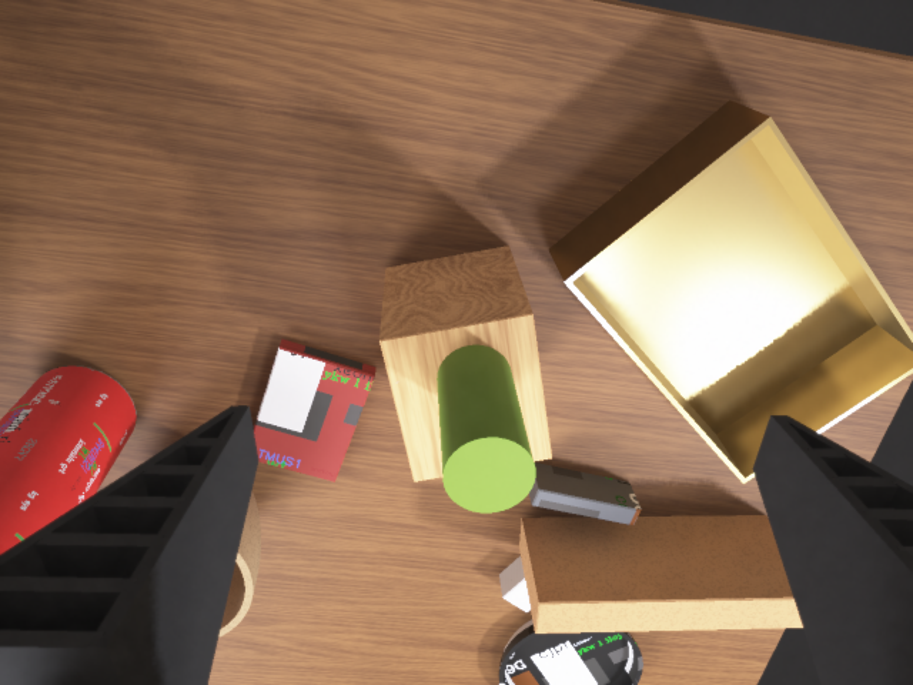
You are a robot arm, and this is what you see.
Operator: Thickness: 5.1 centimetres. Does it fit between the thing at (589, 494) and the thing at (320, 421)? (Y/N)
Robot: Y
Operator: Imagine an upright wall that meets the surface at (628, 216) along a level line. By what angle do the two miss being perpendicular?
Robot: ~90 degrees
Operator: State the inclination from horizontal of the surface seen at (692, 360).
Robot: ~0 degrees
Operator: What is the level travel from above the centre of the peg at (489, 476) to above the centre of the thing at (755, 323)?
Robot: ~13.2 centimetres
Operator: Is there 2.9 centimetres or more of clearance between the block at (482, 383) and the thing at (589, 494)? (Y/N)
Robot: Y
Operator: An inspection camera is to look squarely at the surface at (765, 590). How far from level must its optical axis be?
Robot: ~0 degrees
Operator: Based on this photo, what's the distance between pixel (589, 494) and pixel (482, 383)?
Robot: ~16.7 centimetres
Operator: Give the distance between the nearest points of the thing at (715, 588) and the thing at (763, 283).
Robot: ~5.6 centimetres
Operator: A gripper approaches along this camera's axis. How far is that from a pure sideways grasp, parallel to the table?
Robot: ~63 degrees
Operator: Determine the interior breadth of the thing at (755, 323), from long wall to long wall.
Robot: ~10.1 centimetres
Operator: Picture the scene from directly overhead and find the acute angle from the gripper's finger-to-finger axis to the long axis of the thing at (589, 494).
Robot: ~15 degrees
